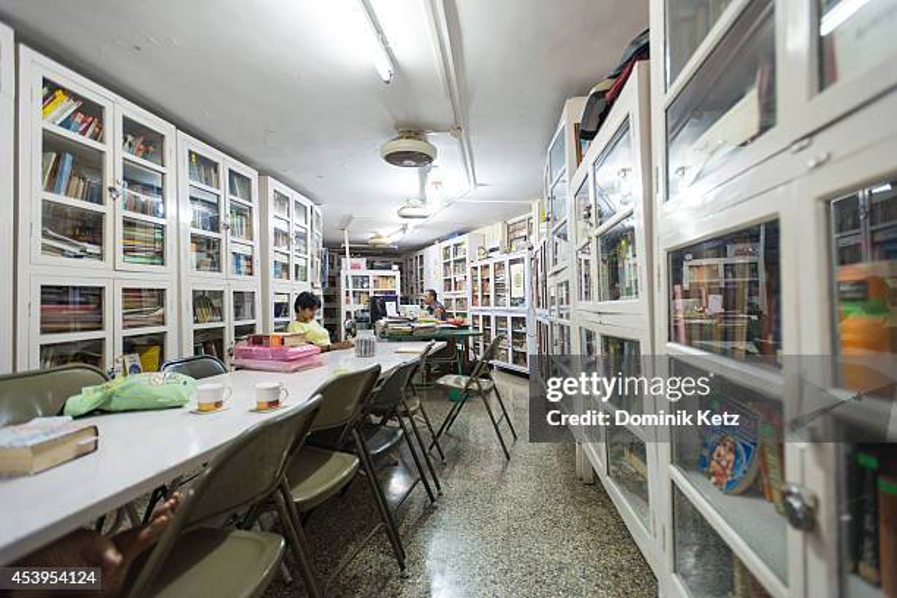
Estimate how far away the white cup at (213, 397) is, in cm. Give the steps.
Opposite edges: (195, 396), (226, 396)
Real size ≈ 9.7 cm
Size in pixels = 226 - 195 = 31 px
Focal length ≈ 360 px
Depth = focal length * real size / size in pixels = 360 * 9.7 / 31 = 112.6 cm
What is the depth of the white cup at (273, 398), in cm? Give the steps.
Opposite edges: (255, 395), (287, 395)
Real size ≈ 10.3 cm
Size in pixels = 287 - 255 = 32 px
Depth = focal length * real size / size in pixels = 360 * 10.3 / 32 = 115.9 cm
